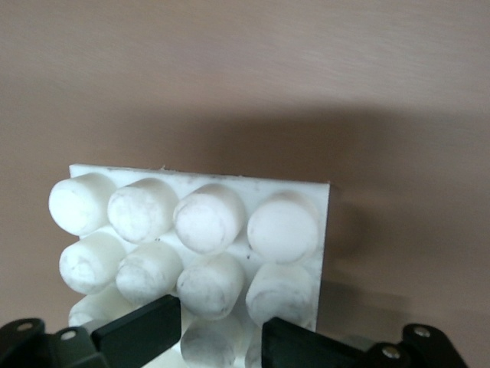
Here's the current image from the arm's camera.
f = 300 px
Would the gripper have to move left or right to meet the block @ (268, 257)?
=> Right, I think.
